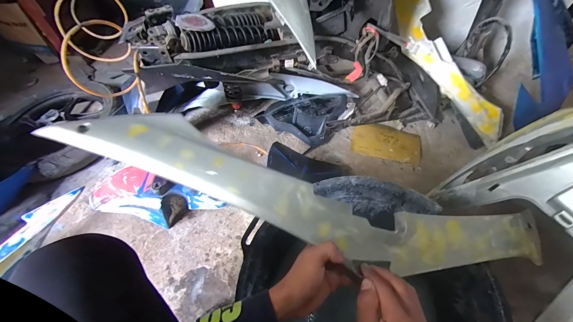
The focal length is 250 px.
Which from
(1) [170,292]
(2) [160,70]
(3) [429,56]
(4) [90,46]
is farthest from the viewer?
(4) [90,46]

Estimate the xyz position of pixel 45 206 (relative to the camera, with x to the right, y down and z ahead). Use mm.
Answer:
(-662, 124, 687)

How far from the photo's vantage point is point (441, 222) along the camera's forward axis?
422 mm

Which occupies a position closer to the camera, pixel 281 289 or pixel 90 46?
pixel 281 289

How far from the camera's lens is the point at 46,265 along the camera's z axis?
0.309 metres

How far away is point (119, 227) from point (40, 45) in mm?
968

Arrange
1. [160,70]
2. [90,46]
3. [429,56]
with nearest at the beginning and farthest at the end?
[160,70], [429,56], [90,46]

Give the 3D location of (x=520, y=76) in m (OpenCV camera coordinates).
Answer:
(0.938, -0.340, 1.004)

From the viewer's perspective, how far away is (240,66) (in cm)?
60.9

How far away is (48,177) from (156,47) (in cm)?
63.4

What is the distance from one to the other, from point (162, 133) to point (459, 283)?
596mm

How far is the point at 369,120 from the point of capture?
0.738 meters

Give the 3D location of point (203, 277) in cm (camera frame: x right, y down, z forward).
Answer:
(-22.2, 31.2, 66.9)

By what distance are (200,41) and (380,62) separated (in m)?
0.462

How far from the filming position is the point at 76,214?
2.565 ft

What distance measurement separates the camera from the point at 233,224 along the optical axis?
0.748m

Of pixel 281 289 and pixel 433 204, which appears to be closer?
pixel 281 289

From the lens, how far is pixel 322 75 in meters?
0.629

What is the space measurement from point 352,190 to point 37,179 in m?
0.983

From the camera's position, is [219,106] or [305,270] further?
[219,106]

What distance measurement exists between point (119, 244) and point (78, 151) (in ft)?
2.134

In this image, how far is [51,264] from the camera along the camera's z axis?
0.312 meters

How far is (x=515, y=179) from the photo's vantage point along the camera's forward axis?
48.3 centimetres
